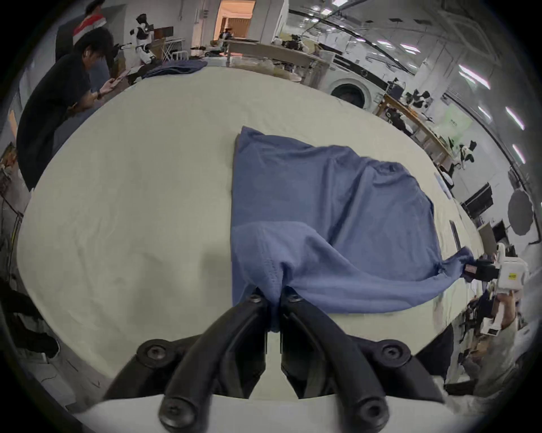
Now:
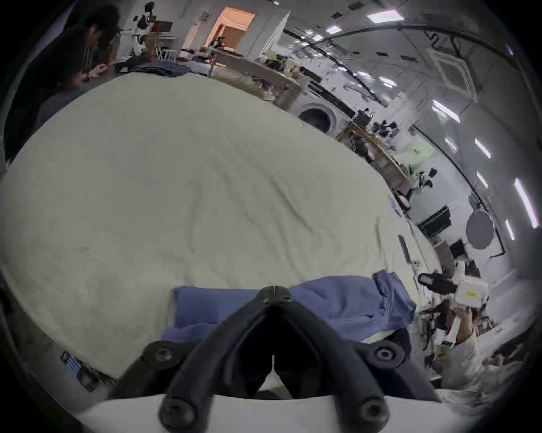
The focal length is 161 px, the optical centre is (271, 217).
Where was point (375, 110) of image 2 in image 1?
[404, 79]
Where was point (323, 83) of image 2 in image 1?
[346, 56]
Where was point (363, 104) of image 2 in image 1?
[391, 74]
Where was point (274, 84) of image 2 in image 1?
[296, 64]
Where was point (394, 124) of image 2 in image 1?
[426, 93]
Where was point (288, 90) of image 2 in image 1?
[312, 68]
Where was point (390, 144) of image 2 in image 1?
[426, 115]
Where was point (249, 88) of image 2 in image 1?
[273, 72]
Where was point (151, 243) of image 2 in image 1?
[194, 267]
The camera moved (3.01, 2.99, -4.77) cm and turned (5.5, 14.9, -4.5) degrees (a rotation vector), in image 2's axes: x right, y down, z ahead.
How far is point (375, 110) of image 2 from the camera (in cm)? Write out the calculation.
Same point in image 1: (404, 79)
Lens distortion: too large to triangulate
Estimated depth ≈ 505.9 cm
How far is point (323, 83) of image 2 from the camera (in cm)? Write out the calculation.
Same point in image 1: (346, 56)
Lens distortion: too large to triangulate
Estimated depth ≈ 524.5 cm
